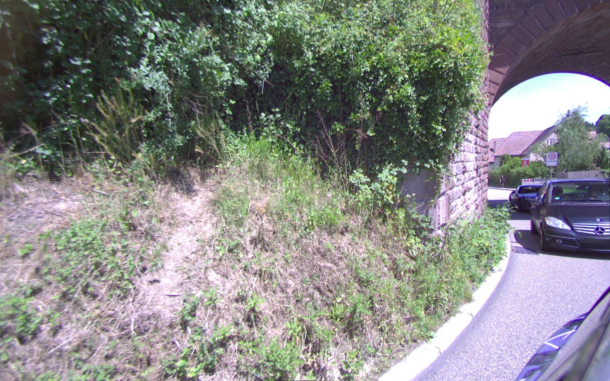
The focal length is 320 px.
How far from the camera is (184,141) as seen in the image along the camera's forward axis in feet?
11.6

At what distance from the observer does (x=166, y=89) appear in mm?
2676

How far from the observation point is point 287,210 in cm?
305

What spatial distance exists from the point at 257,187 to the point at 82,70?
1770 mm

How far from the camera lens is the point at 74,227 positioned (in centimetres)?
211

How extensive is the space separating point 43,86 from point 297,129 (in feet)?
8.46

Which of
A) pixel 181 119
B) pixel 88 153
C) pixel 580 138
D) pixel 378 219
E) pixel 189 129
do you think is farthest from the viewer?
pixel 580 138

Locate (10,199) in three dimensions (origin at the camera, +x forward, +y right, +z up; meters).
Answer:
(2.23, -2.06, -0.09)

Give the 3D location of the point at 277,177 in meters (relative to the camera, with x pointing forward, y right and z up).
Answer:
(3.59, -0.27, 0.11)

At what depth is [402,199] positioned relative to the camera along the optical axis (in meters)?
4.06

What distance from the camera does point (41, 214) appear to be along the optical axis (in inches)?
88.3

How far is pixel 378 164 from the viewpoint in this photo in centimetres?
413

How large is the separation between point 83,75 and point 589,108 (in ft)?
164

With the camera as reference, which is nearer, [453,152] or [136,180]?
[136,180]

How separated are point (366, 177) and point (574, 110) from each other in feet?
155

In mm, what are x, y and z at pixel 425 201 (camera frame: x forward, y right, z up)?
(4029, 1588, -185)

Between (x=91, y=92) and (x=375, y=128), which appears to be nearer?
(x=91, y=92)

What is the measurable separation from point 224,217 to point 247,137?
4.80 feet

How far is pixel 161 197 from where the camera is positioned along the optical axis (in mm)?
2696

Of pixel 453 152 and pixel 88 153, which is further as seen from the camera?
pixel 453 152

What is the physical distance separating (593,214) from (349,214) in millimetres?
6057

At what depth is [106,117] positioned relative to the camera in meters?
2.75

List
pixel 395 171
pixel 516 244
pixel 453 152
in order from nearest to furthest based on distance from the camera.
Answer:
pixel 395 171
pixel 453 152
pixel 516 244
